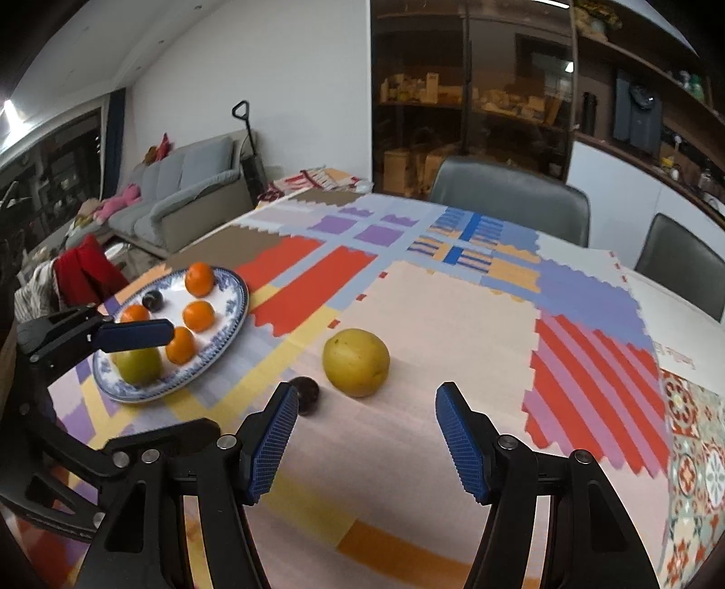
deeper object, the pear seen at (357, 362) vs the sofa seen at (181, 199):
the sofa
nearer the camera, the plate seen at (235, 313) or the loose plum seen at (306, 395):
the loose plum
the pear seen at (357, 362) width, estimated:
4.9 cm
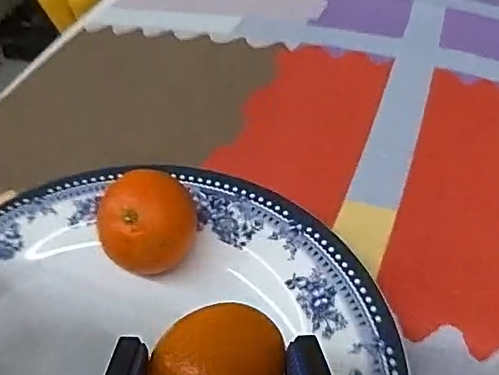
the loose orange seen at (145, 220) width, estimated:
4.0 cm
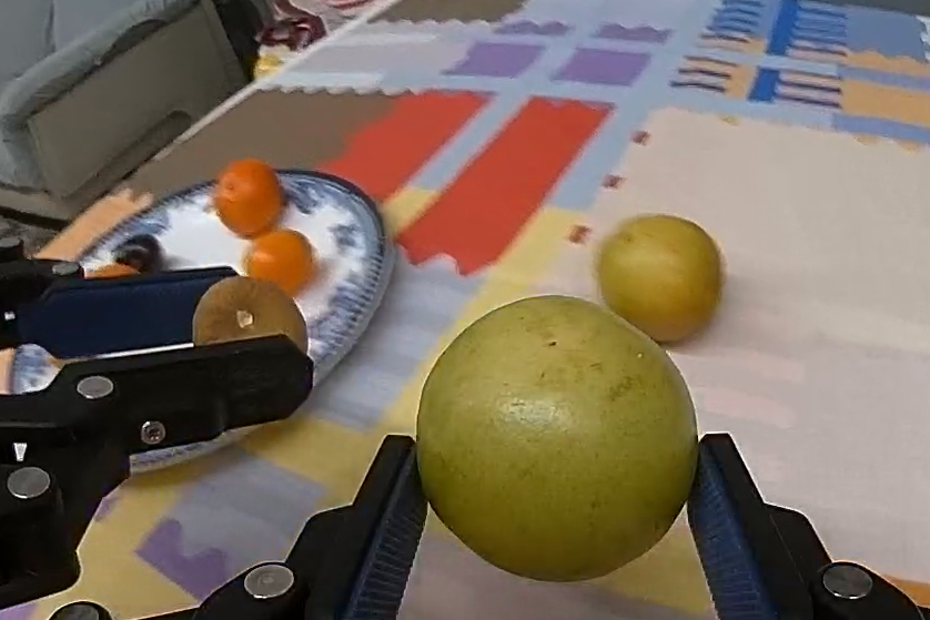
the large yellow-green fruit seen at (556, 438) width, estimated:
4.5 cm
